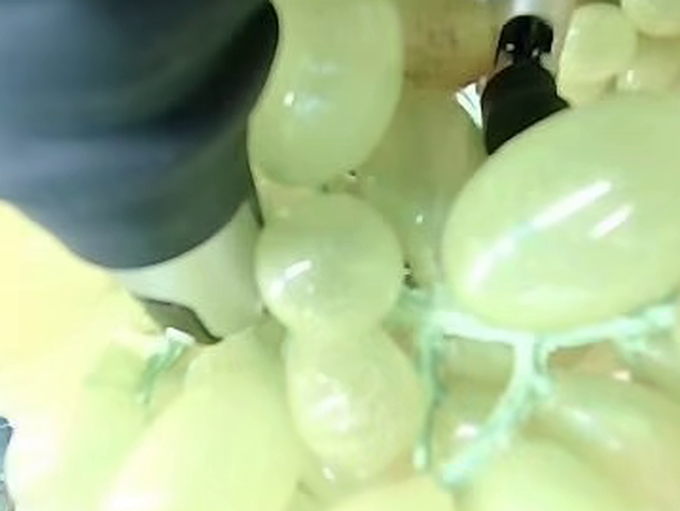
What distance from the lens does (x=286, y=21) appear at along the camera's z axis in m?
0.08

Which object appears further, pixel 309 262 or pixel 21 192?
pixel 309 262

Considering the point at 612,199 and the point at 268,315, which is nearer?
the point at 612,199

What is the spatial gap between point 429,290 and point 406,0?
0.186ft

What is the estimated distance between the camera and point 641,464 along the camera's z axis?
0.262ft

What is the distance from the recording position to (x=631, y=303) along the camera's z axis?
0.249ft

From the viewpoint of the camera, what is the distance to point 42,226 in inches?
2.59

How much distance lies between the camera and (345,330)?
85mm

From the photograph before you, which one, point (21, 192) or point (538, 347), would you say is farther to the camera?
point (538, 347)

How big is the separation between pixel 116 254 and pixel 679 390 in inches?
2.83

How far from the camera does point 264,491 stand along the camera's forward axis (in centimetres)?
8.8

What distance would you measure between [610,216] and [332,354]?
0.04 meters

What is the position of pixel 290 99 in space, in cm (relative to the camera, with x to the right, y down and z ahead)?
(-0.7, -2.1, 8.0)

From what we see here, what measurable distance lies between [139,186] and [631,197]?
0.177 ft

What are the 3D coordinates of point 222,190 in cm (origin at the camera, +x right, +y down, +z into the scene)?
(-1.4, -0.8, 7.1)

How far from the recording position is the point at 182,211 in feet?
0.22

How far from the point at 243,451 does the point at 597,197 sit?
0.191ft

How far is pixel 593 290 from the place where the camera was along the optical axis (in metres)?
0.07

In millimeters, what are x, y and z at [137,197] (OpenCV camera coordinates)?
(-21, -6, 61)

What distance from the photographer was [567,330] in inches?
3.19
